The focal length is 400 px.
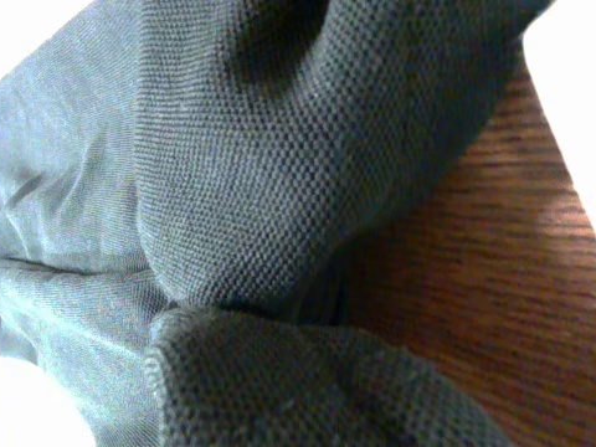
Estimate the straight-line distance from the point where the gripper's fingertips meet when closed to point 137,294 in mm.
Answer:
53

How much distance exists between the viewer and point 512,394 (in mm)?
69

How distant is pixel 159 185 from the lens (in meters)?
0.077

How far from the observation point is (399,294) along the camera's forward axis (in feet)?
0.260

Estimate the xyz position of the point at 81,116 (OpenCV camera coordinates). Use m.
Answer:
(-0.084, -0.042, 0.151)

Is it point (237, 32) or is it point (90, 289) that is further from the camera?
point (90, 289)

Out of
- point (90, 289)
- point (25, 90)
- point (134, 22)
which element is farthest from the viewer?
point (25, 90)

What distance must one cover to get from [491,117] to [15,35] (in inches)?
9.55

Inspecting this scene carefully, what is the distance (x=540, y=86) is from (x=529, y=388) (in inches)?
1.83

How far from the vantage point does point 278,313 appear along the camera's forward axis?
0.228 ft

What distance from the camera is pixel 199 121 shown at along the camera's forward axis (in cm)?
6.8

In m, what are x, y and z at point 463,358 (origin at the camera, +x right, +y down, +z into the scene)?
(0.029, 0.024, 0.073)

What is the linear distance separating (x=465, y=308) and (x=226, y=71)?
0.187ft

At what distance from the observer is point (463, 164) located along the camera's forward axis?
67 millimetres

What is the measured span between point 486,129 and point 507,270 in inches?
0.88

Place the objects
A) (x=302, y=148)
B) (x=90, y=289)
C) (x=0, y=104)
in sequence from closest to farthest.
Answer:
(x=302, y=148)
(x=90, y=289)
(x=0, y=104)

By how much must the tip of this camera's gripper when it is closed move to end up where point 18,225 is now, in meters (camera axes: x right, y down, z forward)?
(-0.134, -0.034, 0.097)

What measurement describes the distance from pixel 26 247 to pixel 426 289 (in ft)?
0.650

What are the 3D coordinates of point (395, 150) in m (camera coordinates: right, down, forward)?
(0.014, -0.011, 0.059)

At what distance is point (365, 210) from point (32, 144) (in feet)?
0.622

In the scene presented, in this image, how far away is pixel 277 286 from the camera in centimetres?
6.6

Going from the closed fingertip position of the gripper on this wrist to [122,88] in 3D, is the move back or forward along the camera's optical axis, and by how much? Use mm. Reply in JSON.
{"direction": "forward", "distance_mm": 34}

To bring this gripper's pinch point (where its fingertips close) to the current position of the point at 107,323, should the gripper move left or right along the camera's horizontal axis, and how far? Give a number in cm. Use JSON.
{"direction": "left", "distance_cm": 5.9}

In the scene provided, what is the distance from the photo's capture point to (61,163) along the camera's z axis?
0.173 metres

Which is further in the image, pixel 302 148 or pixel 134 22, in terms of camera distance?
pixel 134 22

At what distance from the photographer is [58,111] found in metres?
0.161

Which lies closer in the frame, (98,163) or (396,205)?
(396,205)
